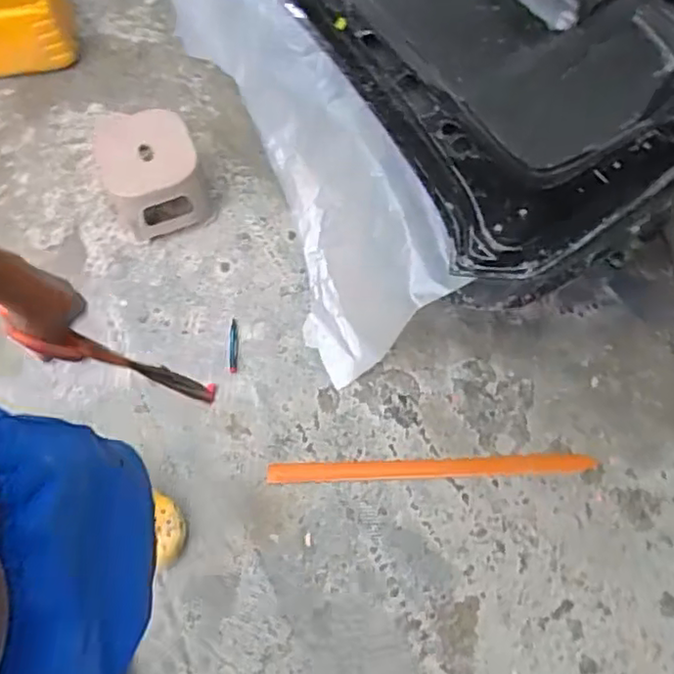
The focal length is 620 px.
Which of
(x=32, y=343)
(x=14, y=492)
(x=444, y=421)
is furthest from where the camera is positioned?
(x=444, y=421)

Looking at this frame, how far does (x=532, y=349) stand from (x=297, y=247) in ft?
2.03

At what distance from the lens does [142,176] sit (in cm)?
155.1

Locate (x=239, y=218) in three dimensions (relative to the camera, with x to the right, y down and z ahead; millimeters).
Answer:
(-254, -312, 1598)

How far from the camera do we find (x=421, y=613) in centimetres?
124.1

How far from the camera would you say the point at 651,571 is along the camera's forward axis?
1258 millimetres

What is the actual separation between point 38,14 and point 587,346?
5.622ft

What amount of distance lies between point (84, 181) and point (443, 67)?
1.01m

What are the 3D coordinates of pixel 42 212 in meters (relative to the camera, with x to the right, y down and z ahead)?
(-0.797, -0.341, 1.665)

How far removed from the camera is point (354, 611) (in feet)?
4.10

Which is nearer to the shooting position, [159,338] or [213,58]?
[159,338]

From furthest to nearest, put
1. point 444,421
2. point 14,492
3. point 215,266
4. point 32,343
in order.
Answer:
point 215,266, point 444,421, point 32,343, point 14,492

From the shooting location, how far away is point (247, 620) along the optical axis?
1246 millimetres

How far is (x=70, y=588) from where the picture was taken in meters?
0.52

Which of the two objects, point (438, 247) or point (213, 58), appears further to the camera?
point (213, 58)

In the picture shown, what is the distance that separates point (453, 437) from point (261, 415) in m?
0.42

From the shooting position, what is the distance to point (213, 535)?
1.30m

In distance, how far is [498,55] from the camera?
1497mm

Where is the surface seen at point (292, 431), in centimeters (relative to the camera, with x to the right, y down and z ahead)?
(-9.6, 20.2, 139.3)

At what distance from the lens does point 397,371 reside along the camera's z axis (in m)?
1.45

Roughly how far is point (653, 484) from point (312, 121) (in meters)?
1.14

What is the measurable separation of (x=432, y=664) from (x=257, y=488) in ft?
1.52
